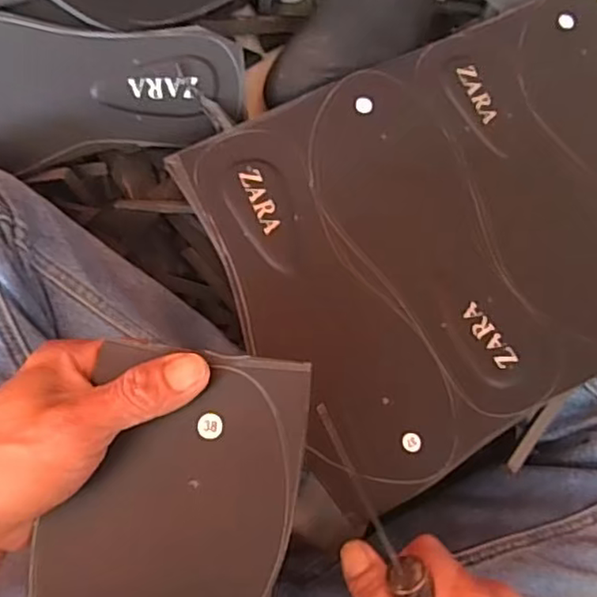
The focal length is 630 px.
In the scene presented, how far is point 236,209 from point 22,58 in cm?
16.1

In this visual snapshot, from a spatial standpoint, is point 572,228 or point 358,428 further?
point 572,228

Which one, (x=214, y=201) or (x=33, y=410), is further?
(x=214, y=201)

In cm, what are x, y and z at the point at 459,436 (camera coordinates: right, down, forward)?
(9.4, 8.2, 37.2)

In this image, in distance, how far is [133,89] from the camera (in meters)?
0.42

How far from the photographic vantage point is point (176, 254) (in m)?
0.45

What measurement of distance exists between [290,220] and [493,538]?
241 millimetres

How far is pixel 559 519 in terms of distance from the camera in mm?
394

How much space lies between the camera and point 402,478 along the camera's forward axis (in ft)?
1.18

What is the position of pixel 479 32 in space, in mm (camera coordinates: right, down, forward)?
(129, -189, 467)

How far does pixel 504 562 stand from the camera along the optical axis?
0.38m

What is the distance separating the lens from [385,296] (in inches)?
15.74

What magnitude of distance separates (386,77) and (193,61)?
13.2 centimetres

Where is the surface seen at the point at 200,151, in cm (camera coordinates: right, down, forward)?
(-6.5, -9.5, 41.5)

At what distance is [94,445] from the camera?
24.2 centimetres

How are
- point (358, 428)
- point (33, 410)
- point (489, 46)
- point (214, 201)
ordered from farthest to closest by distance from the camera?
point (489, 46)
point (214, 201)
point (358, 428)
point (33, 410)

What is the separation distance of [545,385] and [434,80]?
0.729ft

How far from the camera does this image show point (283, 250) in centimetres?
40.3

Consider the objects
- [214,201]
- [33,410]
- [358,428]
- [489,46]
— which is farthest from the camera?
[489,46]

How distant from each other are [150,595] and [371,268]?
23.4 centimetres

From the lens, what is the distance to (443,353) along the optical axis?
38.9 cm

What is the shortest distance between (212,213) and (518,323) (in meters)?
0.20

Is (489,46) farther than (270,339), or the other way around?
(489,46)
